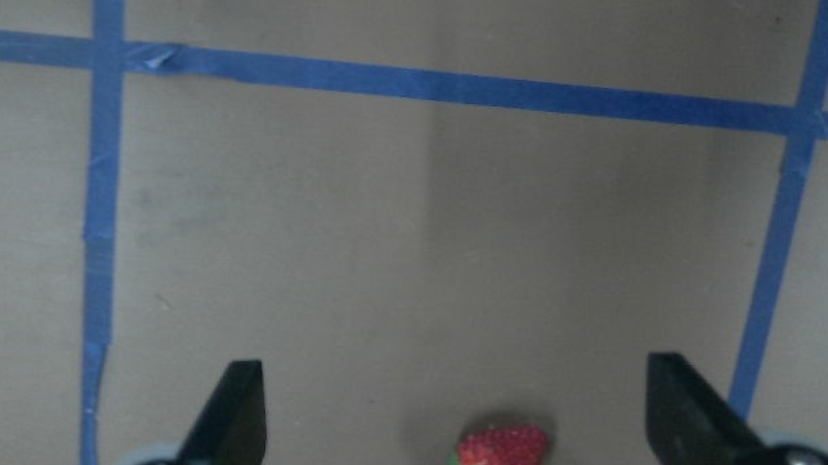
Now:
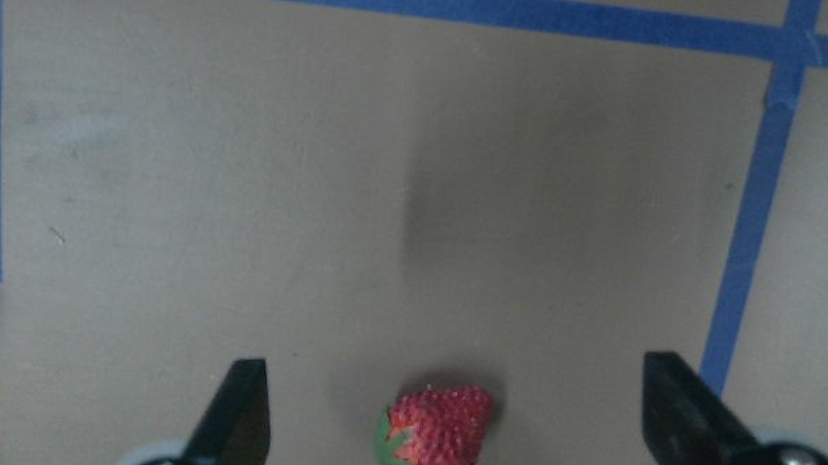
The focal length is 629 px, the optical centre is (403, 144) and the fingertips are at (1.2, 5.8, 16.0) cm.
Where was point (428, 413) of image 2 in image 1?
[494, 451]
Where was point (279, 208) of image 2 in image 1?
[360, 273]
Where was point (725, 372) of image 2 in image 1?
[748, 405]
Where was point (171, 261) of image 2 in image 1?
[263, 322]
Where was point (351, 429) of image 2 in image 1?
out of view
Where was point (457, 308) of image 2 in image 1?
[515, 356]
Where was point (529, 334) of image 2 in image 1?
[578, 377]
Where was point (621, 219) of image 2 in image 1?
[657, 275]
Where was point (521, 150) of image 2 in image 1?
[571, 217]
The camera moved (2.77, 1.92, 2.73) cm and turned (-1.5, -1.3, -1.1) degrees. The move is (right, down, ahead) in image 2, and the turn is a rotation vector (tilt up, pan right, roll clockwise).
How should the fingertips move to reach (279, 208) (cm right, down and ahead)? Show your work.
In image 1: (360, 273)
Lens distortion: small
Corrected for the turn = (360, 273) rotated by (1.5, 1.3, 1.1) degrees = (372, 255)
Parallax in x = 372 − 279 = 93 px
Pixels from centre = 372 − 403 = -31 px
Depth = (focal length × move right − pixels from centre × move ahead) / parallax = (629 × 2.77 − (-31) × 2.73) / 93 = (1742.33 − (-84.63)) / 93 = 1826.96 / 93 = 19.6 cm
Right of the camera = (x − centre x) × depth / focal length = (279 − 403) × 19.6 / 629 = -3.9 cm
Down from the camera = (y − centre y) × depth / focal length = (208 − 144) × 19.6 / 629 = 2.0 cm
Offset = (right, down, depth) − fingertips = (-3.9, 2.0, 19.6) − (1.2, 5.8, 16.0) = (-5.1, -3.8, 3.6) cm
Between the fingers? no
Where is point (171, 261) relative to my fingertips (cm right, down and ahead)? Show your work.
In image 1: (263, 322)
Lens distortion: small
Corrected for the turn = (263, 322) rotated by (1.5, 1.3, 1.1) degrees = (276, 301)
Parallax in x = 276 − 171 = 105 px
Pixels from centre = 276 − 403 = -127 px
Depth = (focal length × move right − pixels from centre × move ahead) / parallax = (629 × 2.77 − (-127) × 2.73) / 105 = (1742.33 − (-346.71)) / 105 = 2089.04 / 105 = 19.9 cm
Right of the camera = (x − centre x) × depth / focal length = (171 − 403) × 19.9 / 629 = -7.3 cm
Down from the camera = (y − centre y) × depth / focal length = (261 − 144) × 19.9 / 629 = 3.7 cm
Offset = (right, down, depth) − fingertips = (-7.3, 3.7, 19.9) − (1.2, 5.8, 16.0) = (-8.5, -2.1, 3.9) cm
Between the fingers? no
